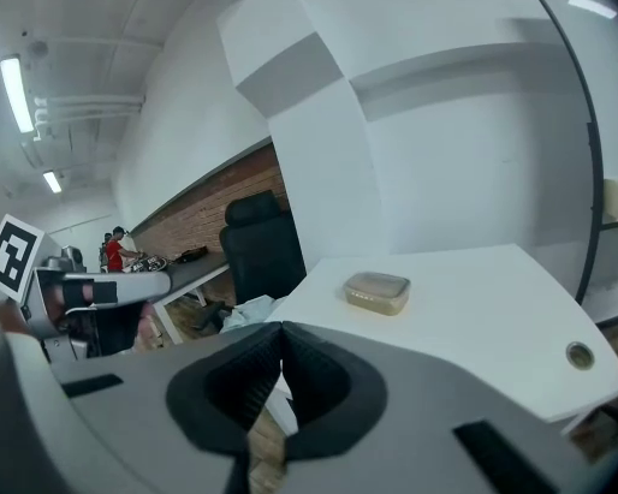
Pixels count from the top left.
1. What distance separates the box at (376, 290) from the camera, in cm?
44.0 cm
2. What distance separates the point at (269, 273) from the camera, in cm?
99.7 cm
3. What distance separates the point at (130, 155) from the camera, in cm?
169.8 cm
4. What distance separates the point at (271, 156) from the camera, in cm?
99.2 cm
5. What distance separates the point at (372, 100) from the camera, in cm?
65.7 cm
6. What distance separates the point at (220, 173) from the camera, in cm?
121.3 cm
